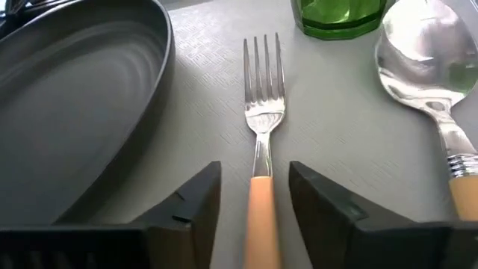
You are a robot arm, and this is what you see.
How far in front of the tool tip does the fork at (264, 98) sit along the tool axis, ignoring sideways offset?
5 centimeters
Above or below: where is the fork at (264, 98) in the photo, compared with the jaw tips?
Above
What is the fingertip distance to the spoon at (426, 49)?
10 centimeters
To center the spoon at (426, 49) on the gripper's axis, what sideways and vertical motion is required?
Right: 8 centimeters and up: 5 centimeters
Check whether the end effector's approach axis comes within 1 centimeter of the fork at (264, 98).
No
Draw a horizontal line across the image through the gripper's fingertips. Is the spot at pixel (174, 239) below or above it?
Below
